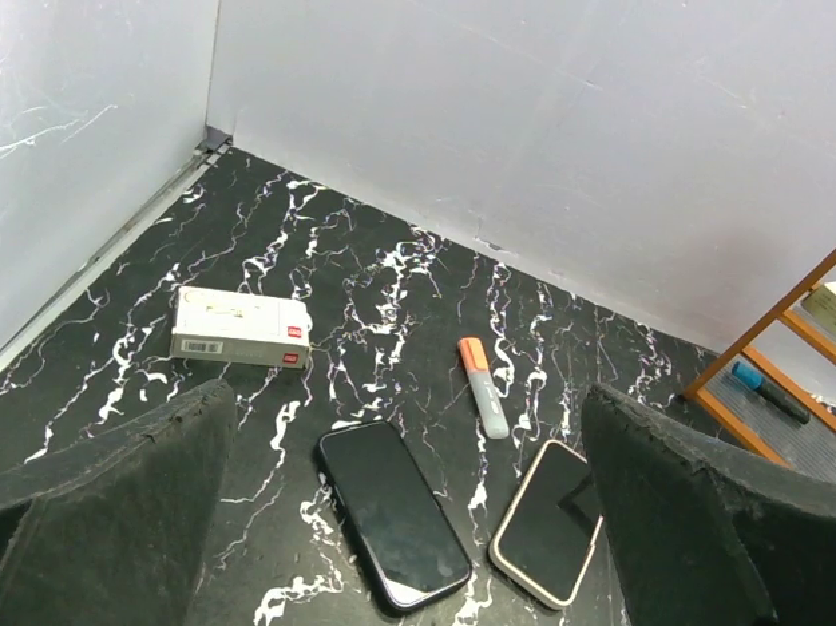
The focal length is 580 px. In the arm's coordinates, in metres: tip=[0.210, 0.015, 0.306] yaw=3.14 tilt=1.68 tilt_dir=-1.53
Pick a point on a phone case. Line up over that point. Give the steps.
Phone case: at (531, 585)
Going straight down, the gripper lands: below the picture
Error right in the picture ≈ 0.205 m
Error up in the picture ≈ 0.086 m
Picture right, in the arm's axes = (cos(yaw), sin(yaw)) = (cos(3.14), sin(3.14)) = (-1.000, 0.002)
Picture up, in the arm's axes = (-sin(yaw), cos(yaw)) = (-0.002, -1.000)
Move = error right × picture right + error up × picture up = 0.205 × (-1.000, 0.002) + 0.086 × (-0.002, -1.000) = (-0.205, -0.086) m
Goal = tip + move = (0.210, 0.015) + (-0.205, -0.086) = (0.005, -0.071) m
Distance to move = √((-0.205)² + (-0.086)²) = 0.222 m
Lined up to begin with (within 0.02 m)? 0.222 ≥ 0.02, so no
